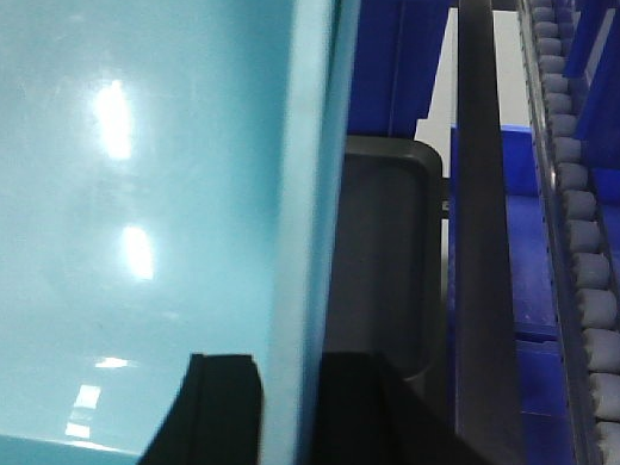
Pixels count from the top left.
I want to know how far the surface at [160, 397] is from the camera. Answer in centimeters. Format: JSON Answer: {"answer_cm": 20.7}
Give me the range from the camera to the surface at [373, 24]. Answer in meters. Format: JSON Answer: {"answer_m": 0.449}
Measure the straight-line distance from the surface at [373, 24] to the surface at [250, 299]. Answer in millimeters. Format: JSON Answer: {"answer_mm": 315}
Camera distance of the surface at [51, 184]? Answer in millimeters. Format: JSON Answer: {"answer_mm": 193}
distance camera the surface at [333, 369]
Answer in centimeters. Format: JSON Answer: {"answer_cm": 10.4}
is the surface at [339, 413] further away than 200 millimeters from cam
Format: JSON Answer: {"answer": false}
